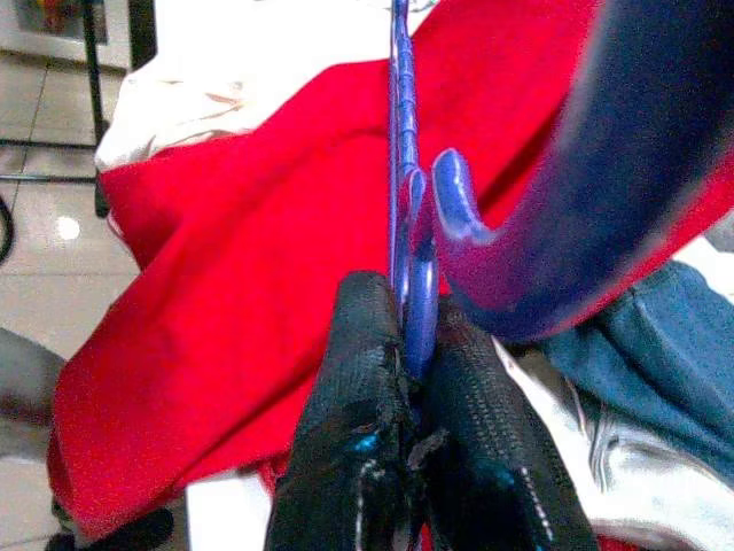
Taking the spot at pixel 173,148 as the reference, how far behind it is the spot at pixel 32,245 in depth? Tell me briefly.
The spot at pixel 32,245 sits 73.5 cm further back.
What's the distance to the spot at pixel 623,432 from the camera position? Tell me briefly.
The depth is 25.2 cm.
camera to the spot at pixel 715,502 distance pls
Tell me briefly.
22.3 cm, roughly.
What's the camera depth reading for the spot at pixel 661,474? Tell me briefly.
It's about 23.2 cm away.
